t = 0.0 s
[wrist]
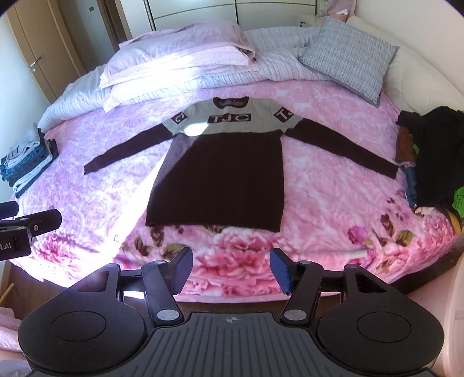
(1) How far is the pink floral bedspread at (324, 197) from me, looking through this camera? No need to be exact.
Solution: 54 cm
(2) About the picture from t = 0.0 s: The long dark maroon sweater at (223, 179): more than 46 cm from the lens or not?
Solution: yes
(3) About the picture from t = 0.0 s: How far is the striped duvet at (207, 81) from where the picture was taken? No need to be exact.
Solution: 87 cm
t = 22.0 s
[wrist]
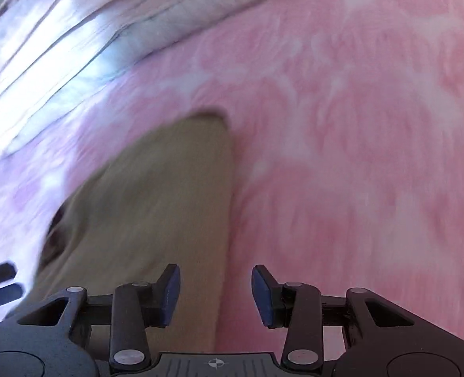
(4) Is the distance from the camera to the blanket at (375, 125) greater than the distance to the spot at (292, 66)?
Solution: no
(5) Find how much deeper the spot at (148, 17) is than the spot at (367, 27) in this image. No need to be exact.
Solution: 12 cm
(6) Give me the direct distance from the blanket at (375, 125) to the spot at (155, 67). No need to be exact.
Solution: 36 cm
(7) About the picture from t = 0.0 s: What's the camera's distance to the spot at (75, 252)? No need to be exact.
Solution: 51 cm
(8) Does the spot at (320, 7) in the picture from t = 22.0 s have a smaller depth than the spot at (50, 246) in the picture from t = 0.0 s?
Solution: yes
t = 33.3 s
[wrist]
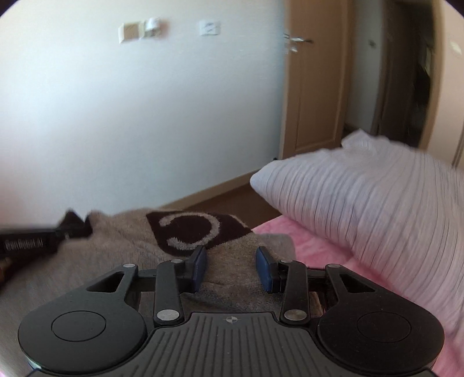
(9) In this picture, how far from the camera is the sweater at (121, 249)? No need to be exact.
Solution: 14 cm
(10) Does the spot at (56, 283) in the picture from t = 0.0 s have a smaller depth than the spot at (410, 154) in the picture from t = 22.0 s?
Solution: no
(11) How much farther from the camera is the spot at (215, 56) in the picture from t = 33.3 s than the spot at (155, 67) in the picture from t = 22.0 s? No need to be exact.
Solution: 55 cm
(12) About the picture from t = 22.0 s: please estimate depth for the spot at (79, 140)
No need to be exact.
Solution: 45 cm
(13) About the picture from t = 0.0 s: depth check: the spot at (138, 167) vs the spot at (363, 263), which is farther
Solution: the spot at (138, 167)
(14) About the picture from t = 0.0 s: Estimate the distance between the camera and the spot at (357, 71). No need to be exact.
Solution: 71 cm
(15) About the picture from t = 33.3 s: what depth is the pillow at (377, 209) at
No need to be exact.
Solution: 31 cm
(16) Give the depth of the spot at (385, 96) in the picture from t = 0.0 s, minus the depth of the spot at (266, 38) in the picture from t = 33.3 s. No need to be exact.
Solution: -34 cm
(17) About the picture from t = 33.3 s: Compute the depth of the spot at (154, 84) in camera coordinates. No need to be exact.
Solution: 91 cm
